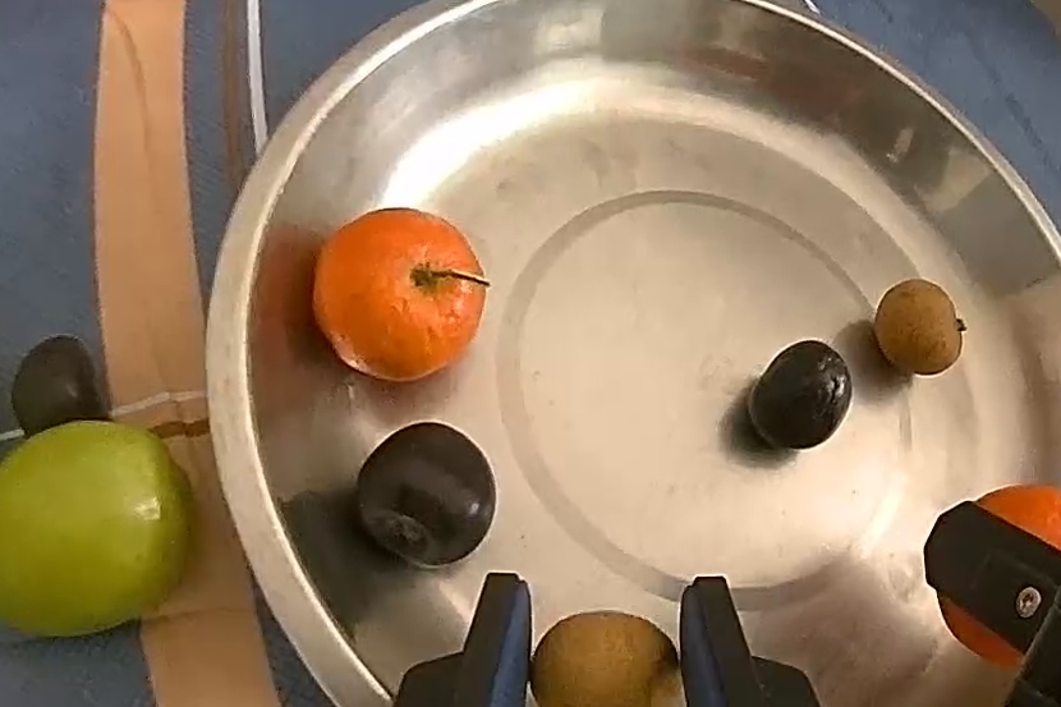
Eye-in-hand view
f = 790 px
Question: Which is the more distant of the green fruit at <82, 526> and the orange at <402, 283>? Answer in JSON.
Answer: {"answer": "orange"}

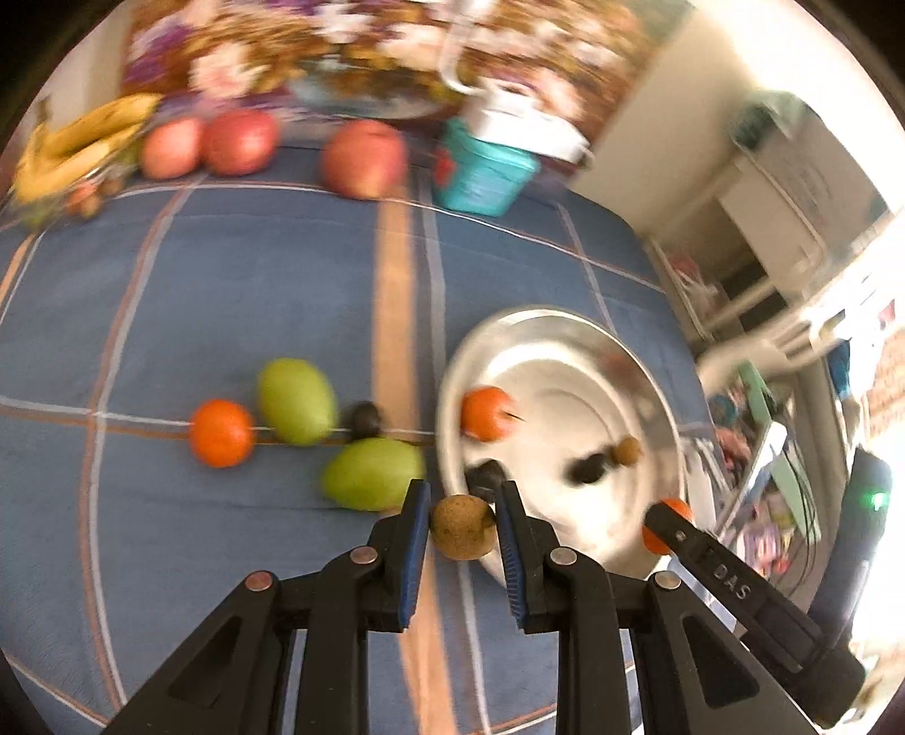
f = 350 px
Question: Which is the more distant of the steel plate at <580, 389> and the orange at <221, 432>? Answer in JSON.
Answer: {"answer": "steel plate"}

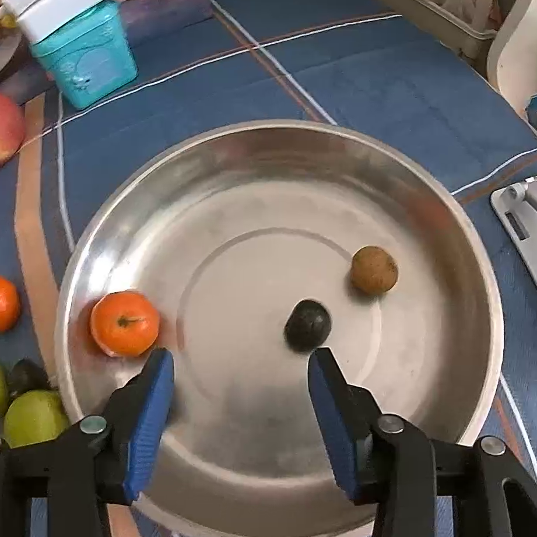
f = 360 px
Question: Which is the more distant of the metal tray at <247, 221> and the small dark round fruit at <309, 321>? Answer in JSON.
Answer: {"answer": "metal tray"}

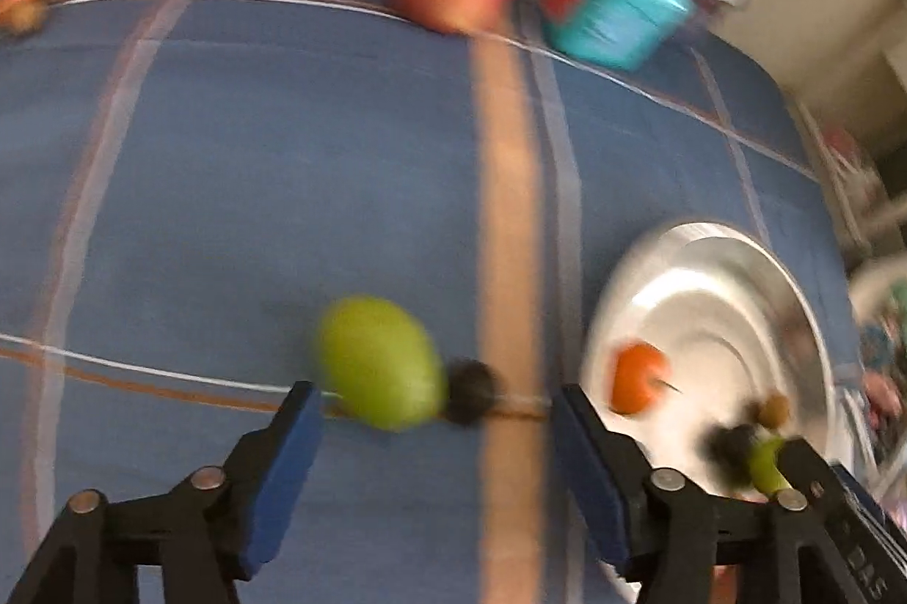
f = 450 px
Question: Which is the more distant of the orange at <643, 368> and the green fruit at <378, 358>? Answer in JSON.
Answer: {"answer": "orange"}

